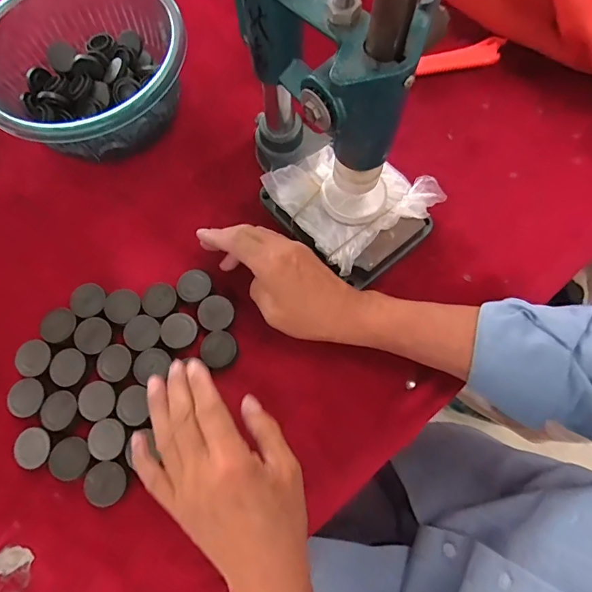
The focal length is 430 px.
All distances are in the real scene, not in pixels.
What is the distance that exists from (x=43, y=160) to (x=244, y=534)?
1.395ft

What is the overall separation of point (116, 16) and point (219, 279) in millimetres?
337

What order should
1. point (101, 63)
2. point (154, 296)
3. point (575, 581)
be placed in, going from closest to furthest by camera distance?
point (575, 581) < point (154, 296) < point (101, 63)

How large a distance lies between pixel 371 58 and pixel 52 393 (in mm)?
364

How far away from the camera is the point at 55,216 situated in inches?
17.50

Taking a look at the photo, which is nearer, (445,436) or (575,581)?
(575,581)

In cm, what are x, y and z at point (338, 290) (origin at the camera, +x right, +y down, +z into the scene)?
(3.4, -0.5, 35.5)

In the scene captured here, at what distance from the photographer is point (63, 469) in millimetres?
352

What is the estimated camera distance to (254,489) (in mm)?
286

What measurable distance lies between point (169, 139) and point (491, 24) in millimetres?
385

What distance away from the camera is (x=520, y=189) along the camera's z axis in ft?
1.46

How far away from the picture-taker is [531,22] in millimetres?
456

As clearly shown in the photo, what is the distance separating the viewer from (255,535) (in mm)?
282

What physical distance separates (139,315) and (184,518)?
176 millimetres

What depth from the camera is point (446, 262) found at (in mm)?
419

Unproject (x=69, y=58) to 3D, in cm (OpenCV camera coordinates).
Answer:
(-25.7, -27.0, 45.8)

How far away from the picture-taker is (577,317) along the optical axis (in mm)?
347

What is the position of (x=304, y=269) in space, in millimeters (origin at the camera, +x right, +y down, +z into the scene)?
(6, -22, 350)

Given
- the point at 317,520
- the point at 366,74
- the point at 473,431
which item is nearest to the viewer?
the point at 366,74

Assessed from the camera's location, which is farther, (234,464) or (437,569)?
(437,569)

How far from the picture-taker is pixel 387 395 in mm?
388

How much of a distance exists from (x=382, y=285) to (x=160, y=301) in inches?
8.34

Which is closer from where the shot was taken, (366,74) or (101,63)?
(366,74)
